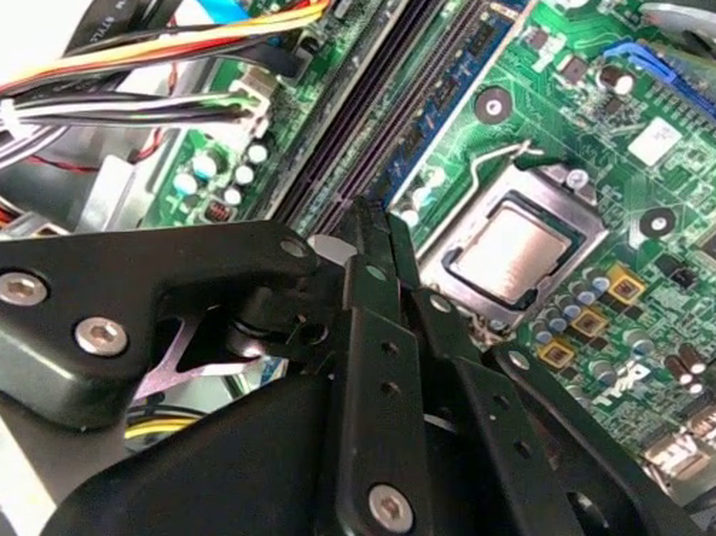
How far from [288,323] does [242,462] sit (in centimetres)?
4.6

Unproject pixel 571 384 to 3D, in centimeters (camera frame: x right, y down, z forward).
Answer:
(9.0, 5.0, 24.3)

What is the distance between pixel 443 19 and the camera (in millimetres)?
169

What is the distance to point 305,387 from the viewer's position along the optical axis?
8.9 cm

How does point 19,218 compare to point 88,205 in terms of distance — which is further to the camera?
point 88,205

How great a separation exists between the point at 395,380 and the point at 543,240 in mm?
130

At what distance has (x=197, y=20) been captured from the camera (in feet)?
0.467

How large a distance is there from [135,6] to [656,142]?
0.163 meters

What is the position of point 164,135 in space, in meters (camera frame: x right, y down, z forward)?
(-0.069, -0.047, 0.198)

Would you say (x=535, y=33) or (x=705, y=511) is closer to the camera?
(x=535, y=33)

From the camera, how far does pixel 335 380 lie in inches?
3.49

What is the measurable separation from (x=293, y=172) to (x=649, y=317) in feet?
0.495

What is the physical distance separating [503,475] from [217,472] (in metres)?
0.041

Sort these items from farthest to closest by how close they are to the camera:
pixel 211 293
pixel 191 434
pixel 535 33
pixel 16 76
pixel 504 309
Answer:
pixel 504 309 > pixel 535 33 > pixel 16 76 > pixel 211 293 > pixel 191 434

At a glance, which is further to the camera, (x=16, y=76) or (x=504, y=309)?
(x=504, y=309)

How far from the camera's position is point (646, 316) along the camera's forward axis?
0.225m

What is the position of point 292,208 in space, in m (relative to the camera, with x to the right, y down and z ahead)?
(-0.023, -0.021, 0.196)

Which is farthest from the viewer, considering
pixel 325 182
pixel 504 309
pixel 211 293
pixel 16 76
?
pixel 504 309

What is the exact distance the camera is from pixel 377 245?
0.472 ft

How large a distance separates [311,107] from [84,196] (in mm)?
100

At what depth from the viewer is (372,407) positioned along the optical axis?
81 mm

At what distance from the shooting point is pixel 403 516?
67 mm

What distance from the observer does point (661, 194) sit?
199mm
